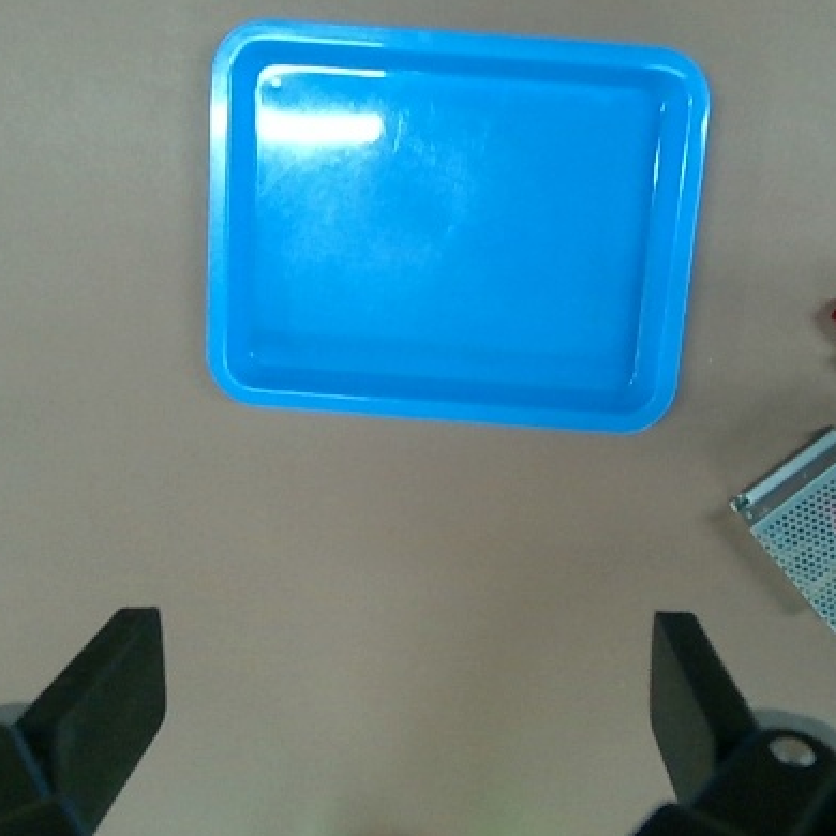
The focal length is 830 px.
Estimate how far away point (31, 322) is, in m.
0.61
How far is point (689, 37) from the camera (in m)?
0.57
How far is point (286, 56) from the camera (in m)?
0.57
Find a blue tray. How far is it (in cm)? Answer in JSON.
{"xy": [455, 215], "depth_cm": 59.6}
